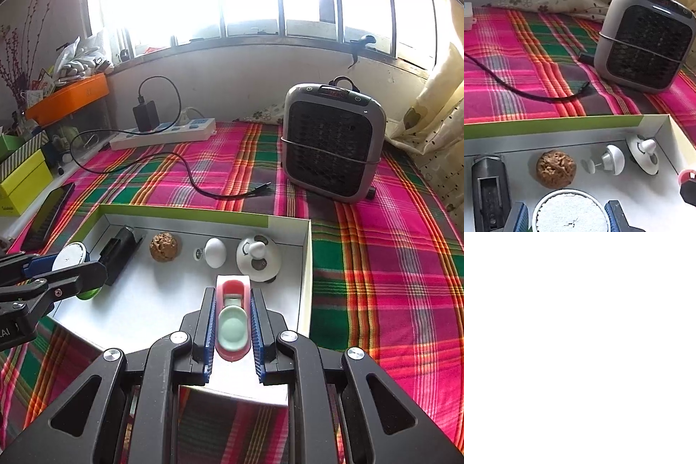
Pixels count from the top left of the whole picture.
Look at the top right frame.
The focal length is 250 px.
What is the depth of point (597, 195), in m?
0.20
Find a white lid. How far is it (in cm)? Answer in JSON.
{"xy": [569, 231], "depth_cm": 9.7}
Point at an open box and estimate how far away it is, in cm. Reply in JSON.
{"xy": [524, 124], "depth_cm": 18.8}
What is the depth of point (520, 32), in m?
0.37
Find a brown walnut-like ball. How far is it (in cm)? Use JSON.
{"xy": [556, 168], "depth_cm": 17.9}
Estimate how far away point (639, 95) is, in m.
0.33
